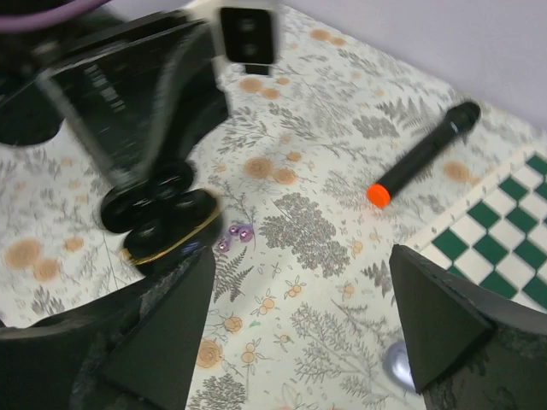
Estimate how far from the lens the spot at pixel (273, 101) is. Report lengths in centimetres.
60.8cm.
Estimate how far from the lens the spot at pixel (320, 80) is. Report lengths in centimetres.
63.9cm.
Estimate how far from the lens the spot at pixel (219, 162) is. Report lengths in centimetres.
53.5cm.
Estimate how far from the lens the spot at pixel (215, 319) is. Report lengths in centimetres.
40.8cm.
